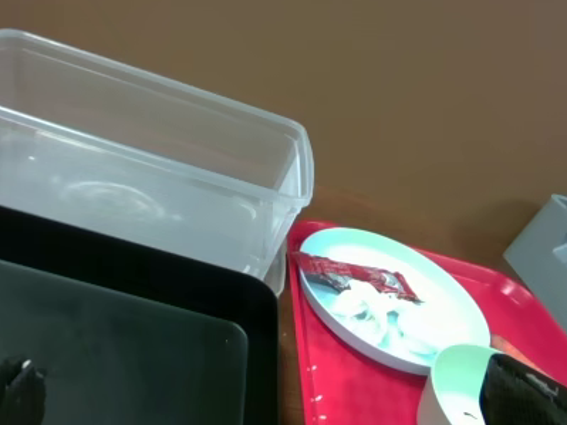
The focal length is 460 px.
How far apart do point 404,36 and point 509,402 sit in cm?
52.4

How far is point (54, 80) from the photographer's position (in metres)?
0.459

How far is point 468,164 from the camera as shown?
619 millimetres

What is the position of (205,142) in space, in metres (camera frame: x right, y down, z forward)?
(-0.084, -0.075, 0.494)

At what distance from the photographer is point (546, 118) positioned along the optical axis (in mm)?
591

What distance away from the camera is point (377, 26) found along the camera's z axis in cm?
53.6

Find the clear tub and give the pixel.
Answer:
(91,144)

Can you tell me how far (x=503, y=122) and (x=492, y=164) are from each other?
56 millimetres

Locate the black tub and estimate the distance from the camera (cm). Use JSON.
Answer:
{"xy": [20, 330], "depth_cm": 27.9}

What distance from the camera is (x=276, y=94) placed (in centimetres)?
57.2

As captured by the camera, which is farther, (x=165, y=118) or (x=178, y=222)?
(x=165, y=118)

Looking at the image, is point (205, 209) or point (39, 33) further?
point (39, 33)

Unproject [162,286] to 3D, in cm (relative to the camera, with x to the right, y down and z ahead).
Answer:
(-8.9, 5.5, 33.7)

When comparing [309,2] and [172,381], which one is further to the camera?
[309,2]

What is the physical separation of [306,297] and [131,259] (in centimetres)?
15.1

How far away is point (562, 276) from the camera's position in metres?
0.542

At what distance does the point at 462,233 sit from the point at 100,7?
547mm

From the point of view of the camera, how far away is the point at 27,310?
293 mm

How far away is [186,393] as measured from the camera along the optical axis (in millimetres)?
283
